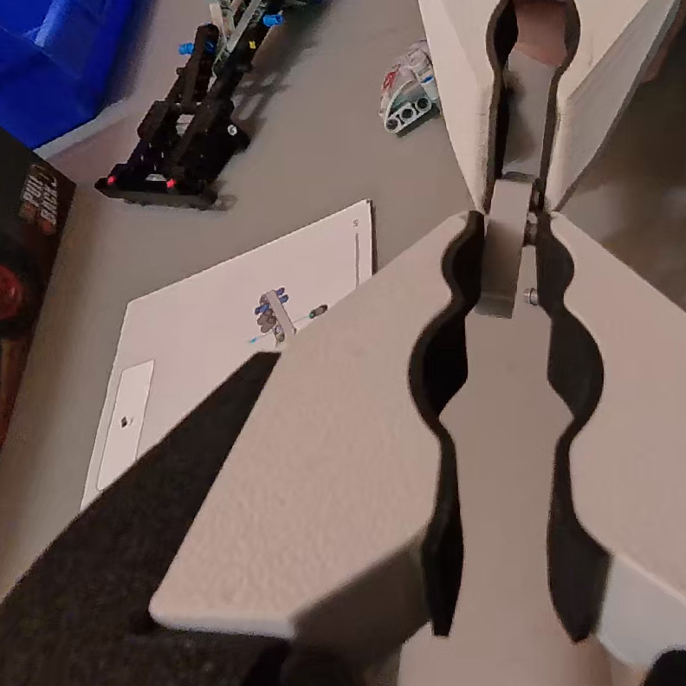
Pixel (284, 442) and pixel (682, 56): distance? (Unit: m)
approx 0.235 m

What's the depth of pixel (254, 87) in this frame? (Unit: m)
Approximately 0.399 m.

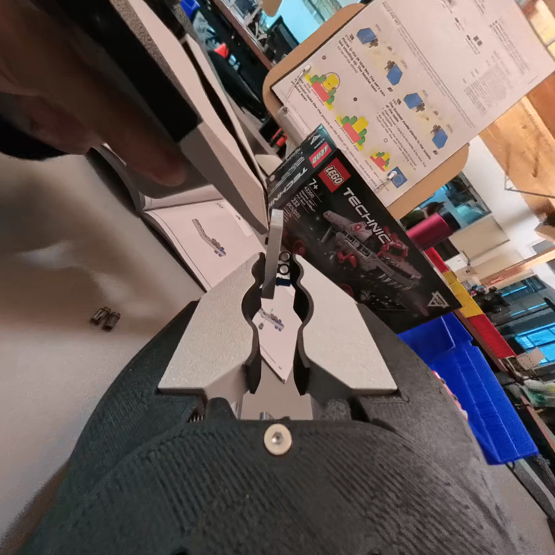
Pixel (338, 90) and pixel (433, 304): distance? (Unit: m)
approx 0.381 m

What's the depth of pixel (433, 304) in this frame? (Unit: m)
Approximately 0.318 m.

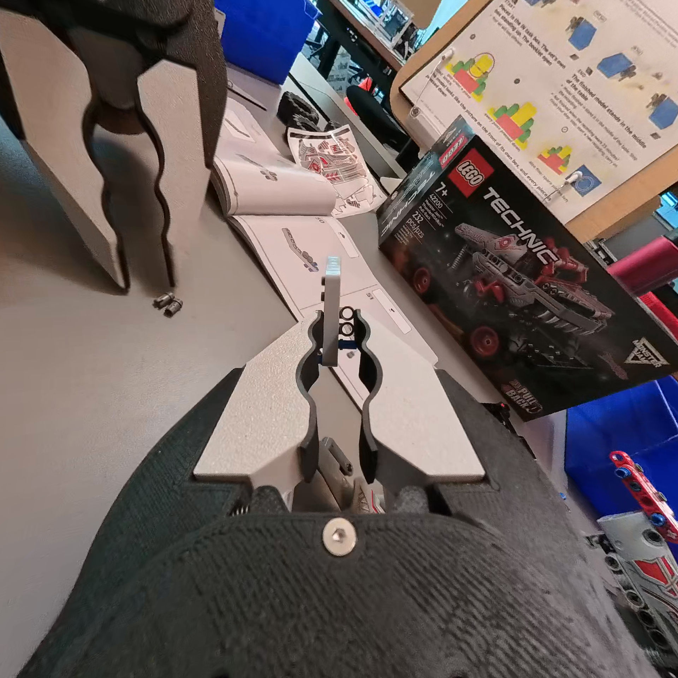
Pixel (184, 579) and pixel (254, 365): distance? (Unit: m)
approx 0.058 m

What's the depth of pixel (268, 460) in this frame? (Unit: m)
Approximately 0.066 m.

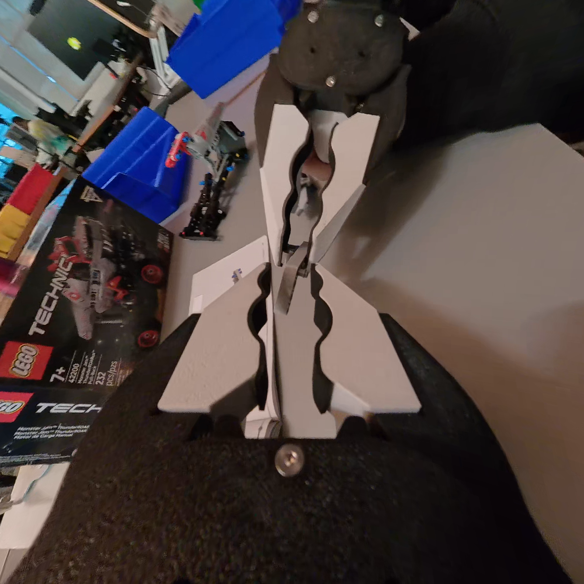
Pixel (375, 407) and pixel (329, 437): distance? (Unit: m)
approx 0.127 m

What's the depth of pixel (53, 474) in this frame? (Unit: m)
Approximately 0.333 m.

